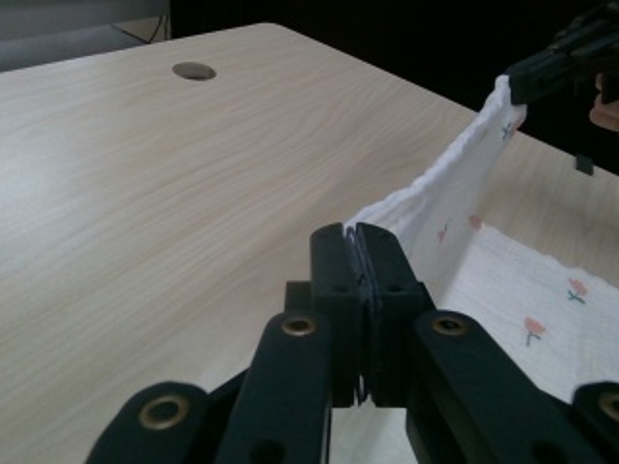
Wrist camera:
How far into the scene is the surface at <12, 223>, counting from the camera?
around 0.269 m
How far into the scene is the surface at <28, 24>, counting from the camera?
around 1.316 m
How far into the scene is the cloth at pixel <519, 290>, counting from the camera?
around 0.320 m
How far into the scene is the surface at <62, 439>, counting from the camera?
around 0.186 m
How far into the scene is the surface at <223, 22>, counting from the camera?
around 1.288 m
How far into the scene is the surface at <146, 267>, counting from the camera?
around 0.265 m
